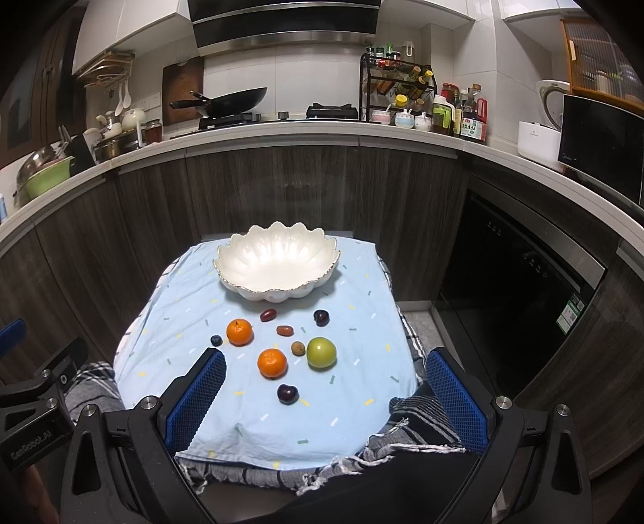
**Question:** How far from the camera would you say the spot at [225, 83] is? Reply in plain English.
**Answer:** The spot at [225, 83] lies at roughly 93.8 cm from the camera.

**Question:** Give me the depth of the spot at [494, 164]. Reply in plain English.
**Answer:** From the lens, the spot at [494, 164] is about 56.4 cm away.

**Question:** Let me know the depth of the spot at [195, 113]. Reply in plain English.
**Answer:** The z-distance from the camera to the spot at [195, 113] is 100.2 cm.

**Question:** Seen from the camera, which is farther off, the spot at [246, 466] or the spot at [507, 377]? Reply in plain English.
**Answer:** Of the spot at [246, 466] and the spot at [507, 377], the camera is farther from the spot at [507, 377].

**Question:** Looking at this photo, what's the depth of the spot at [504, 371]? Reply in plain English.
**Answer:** The camera is separated from the spot at [504, 371] by 56.3 cm.

